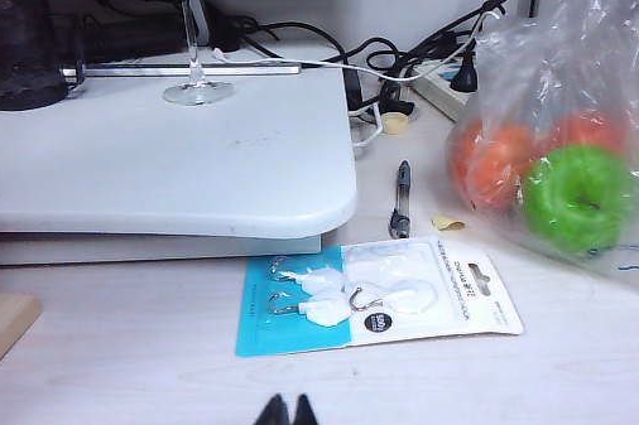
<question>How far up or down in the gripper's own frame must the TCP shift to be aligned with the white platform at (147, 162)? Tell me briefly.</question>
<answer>It's 14.9 centimeters down in the gripper's frame.</answer>
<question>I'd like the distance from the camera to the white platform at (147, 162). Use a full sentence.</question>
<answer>The distance from the camera to the white platform at (147, 162) is 46.2 centimeters.</answer>
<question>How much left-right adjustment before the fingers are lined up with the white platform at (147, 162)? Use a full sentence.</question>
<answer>The horizontal offset in the image from the tool tip to the white platform at (147, 162) is 15.7 centimeters to the left.</answer>
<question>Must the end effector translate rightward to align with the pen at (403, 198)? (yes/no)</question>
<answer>yes</answer>
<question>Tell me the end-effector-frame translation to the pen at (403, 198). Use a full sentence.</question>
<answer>Move the gripper 5.3 centimeters to the right, 19.6 centimeters down and 35.9 centimeters forward.</answer>
